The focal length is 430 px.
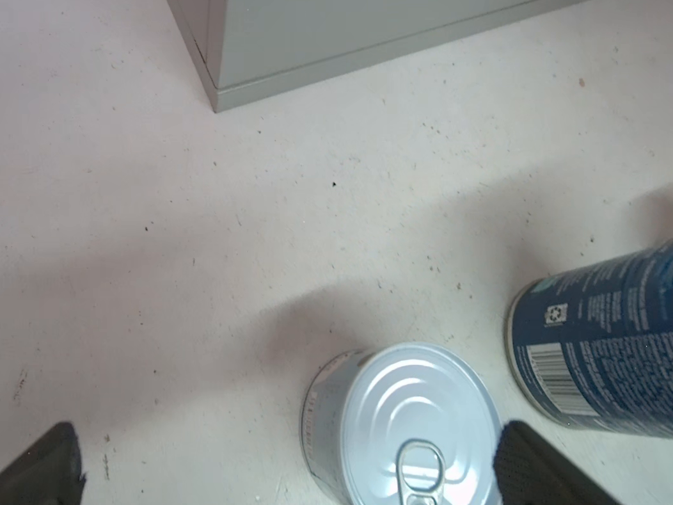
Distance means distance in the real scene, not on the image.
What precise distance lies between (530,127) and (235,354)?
0.27 meters

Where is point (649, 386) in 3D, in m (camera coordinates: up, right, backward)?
(-0.052, 0.133, -0.209)

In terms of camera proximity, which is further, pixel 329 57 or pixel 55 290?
pixel 329 57

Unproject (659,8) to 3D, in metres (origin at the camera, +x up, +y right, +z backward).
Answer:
(0.225, 0.312, -0.436)

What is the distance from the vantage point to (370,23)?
0.26m

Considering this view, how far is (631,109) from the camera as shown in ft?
1.26

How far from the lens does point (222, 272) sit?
0.785ft

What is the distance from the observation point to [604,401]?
23.3 centimetres

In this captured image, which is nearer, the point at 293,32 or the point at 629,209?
the point at 293,32

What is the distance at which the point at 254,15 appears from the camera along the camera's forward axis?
7.78 inches

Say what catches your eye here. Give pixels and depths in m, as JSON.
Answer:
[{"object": "taller dark blue can", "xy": [667, 345], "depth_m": 0.196}, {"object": "pale blue can", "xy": [414, 446], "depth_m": 0.191}]

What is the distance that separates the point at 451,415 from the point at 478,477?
2.4 centimetres

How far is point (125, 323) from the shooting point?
0.22 metres

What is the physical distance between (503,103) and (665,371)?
208mm

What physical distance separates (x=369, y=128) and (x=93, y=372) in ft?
0.70

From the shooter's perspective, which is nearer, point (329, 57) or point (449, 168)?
point (329, 57)

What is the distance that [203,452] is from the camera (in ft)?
0.71

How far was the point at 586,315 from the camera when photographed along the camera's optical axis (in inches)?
9.24
